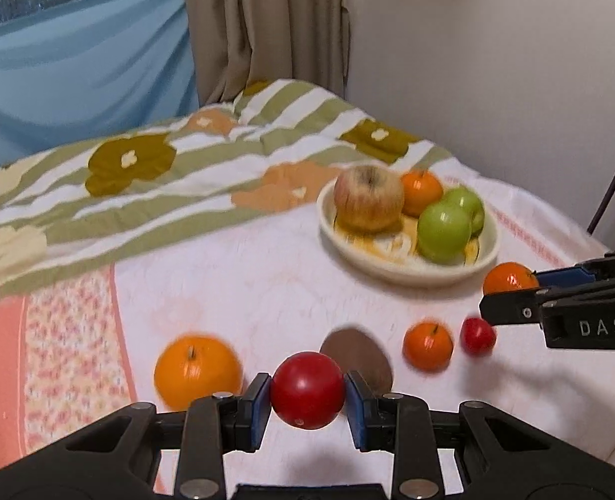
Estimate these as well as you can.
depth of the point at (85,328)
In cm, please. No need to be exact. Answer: 30 cm.
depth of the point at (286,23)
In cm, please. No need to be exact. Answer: 122 cm.
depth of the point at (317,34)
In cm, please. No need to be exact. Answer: 138 cm.
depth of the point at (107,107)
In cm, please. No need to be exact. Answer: 125 cm.
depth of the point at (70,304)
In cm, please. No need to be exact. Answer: 32 cm.
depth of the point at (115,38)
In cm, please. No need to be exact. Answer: 113 cm.
